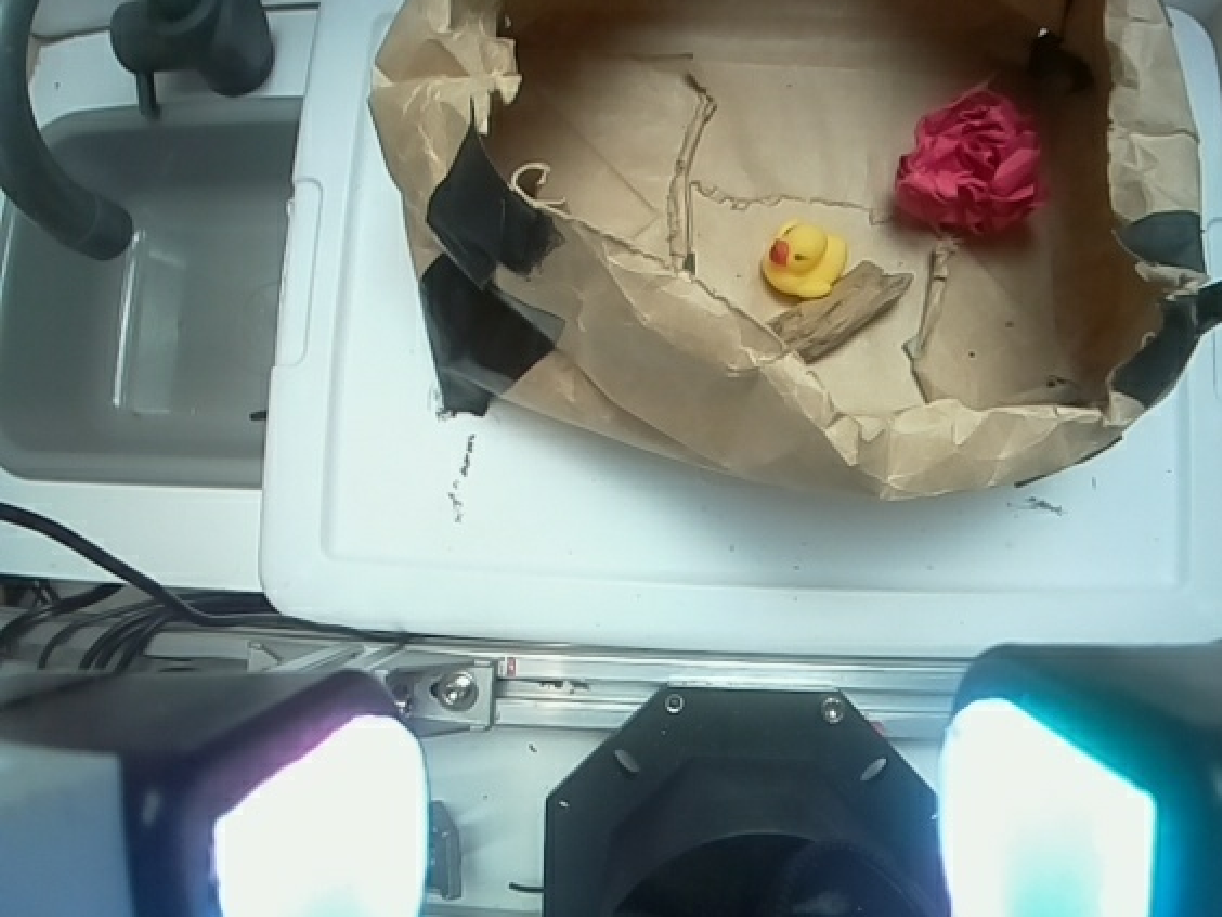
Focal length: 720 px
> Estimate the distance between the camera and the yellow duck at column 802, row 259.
27.8 cm
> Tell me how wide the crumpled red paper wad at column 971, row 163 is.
5.1 cm
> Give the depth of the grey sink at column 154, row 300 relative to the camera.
31.3 cm
